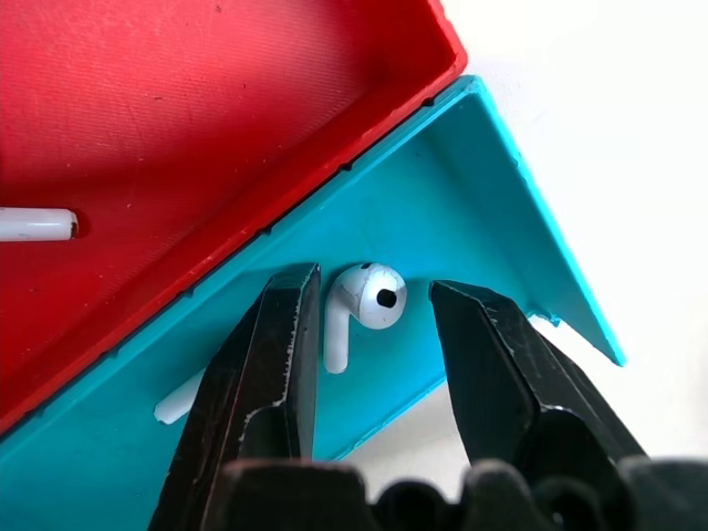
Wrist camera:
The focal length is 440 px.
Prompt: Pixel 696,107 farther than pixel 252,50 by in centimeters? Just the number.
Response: 2.6

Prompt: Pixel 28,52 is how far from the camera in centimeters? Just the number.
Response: 7.7

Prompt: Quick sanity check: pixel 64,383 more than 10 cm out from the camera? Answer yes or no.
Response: No.

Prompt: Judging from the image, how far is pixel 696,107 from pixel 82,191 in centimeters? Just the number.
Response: 14.9

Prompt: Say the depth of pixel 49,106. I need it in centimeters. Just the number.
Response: 8.0

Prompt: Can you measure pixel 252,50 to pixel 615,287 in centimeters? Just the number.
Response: 11.5

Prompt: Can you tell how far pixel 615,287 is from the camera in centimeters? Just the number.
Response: 12.5

